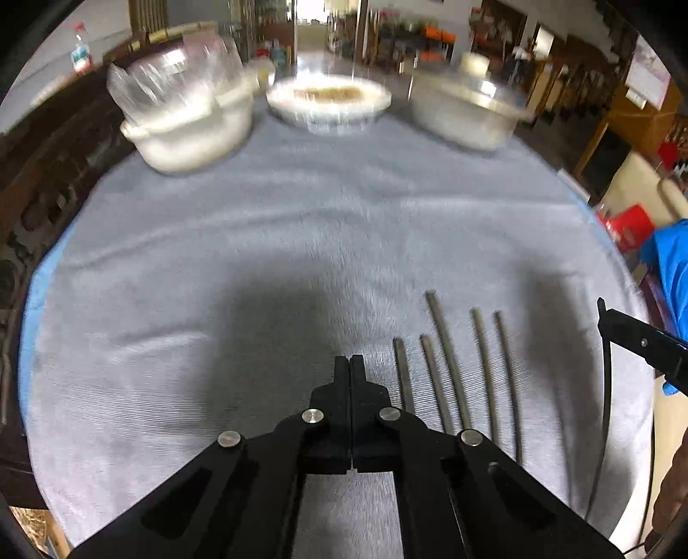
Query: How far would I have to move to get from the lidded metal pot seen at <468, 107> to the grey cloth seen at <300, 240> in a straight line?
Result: Around 299 millimeters
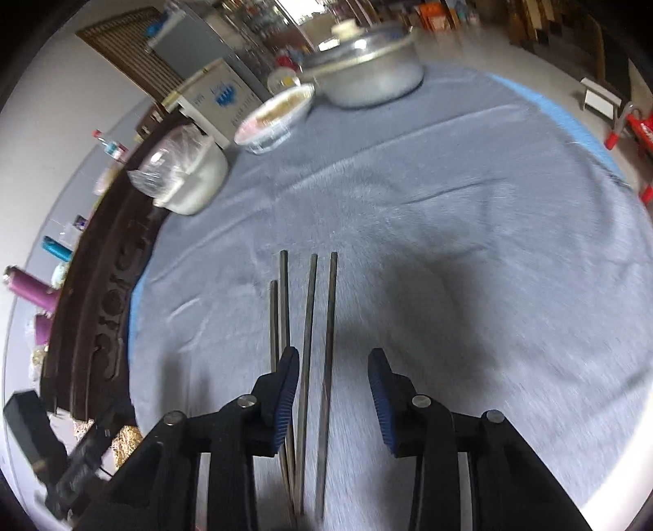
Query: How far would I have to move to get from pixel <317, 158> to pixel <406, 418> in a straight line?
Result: Around 327 millimeters
